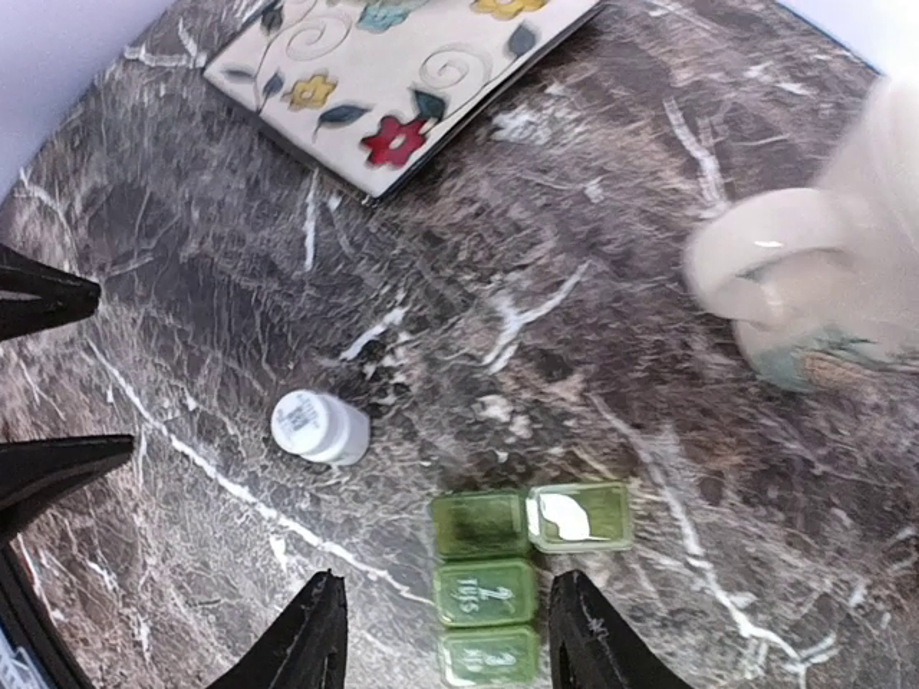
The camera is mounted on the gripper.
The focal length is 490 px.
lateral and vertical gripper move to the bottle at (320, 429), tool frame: left: 49 millimetres / down: 22 millimetres
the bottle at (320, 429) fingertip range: 105 millimetres
